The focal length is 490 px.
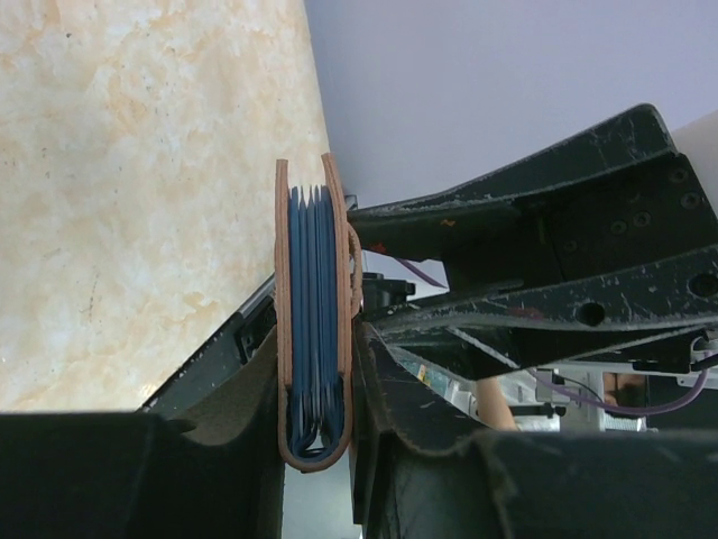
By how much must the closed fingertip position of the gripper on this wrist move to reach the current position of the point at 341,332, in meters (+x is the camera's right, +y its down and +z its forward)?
(0.006, -0.005, -0.040)

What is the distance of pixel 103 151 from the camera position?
33.1cm

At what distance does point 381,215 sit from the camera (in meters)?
0.172

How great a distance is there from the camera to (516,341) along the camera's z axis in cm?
19.7

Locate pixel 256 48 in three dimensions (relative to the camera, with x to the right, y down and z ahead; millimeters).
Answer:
(-115, -246, 531)

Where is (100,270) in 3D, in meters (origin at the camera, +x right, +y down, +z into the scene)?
(-0.182, 0.000, 0.327)

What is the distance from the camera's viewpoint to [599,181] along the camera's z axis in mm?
179

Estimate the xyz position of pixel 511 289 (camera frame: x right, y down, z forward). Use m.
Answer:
(0.059, 0.008, 0.193)

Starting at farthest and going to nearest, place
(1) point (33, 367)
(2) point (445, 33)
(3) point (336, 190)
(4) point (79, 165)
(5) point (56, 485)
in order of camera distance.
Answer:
1. (2) point (445, 33)
2. (4) point (79, 165)
3. (1) point (33, 367)
4. (3) point (336, 190)
5. (5) point (56, 485)

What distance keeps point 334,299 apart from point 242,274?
40.6 centimetres

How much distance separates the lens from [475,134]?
2.357 ft

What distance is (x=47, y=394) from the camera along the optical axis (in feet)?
0.945

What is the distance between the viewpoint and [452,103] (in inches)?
27.79

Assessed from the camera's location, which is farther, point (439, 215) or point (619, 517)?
point (439, 215)

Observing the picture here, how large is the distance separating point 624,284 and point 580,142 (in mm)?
54

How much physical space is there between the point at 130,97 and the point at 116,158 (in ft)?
0.170

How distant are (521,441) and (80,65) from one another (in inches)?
14.61

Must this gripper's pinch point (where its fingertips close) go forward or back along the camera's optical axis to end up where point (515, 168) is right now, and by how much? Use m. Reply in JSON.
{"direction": "forward", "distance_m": 0.032}

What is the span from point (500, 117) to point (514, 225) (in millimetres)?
551

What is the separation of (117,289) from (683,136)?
341 millimetres

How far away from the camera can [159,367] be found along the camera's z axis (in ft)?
1.255

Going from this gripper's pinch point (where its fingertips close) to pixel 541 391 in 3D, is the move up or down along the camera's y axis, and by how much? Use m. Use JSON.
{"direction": "down", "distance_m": 0.230}

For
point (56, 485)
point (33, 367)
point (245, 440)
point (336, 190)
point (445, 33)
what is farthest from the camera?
point (445, 33)

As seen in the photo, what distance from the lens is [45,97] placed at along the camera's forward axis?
0.942ft

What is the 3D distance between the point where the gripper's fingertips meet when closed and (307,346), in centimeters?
4.0

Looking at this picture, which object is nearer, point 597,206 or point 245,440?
point 245,440
